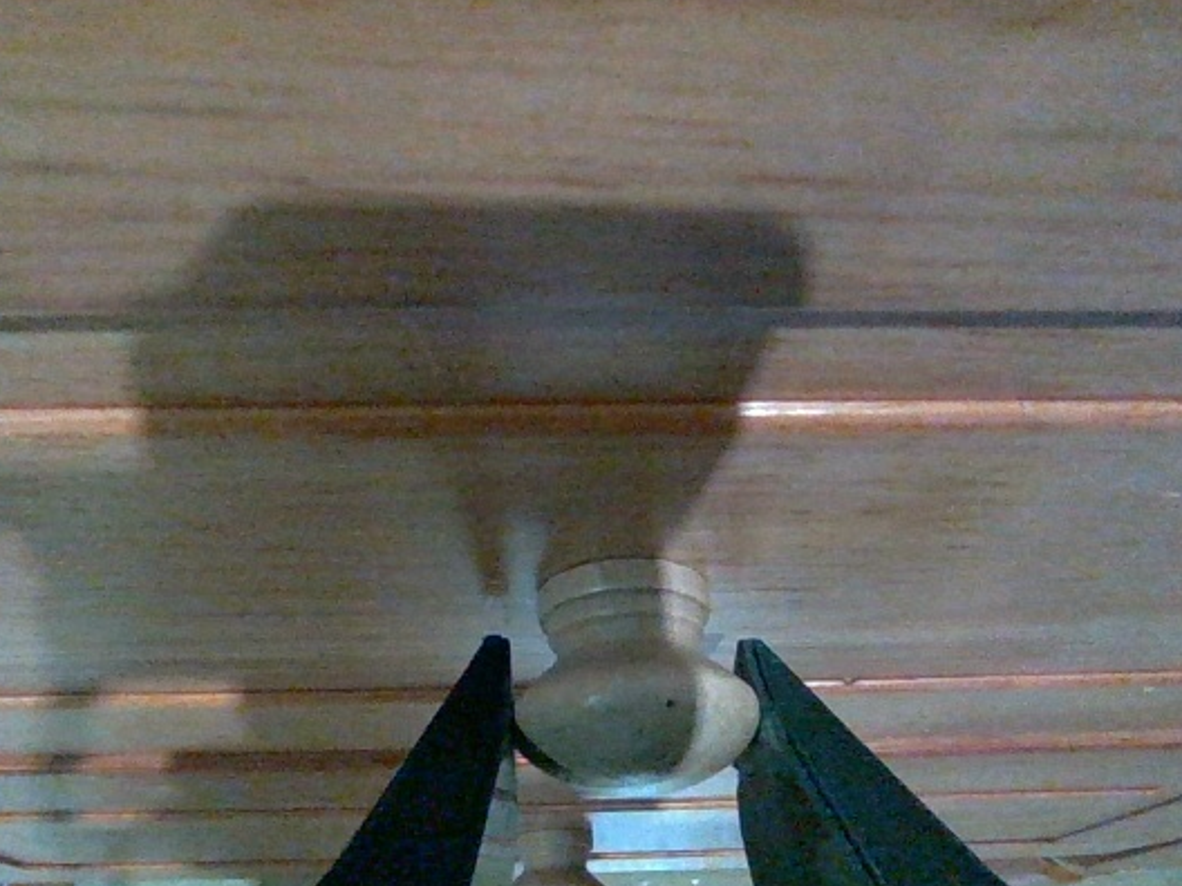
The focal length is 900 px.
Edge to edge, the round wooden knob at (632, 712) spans 18 mm.
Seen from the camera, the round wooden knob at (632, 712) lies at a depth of 80 mm.
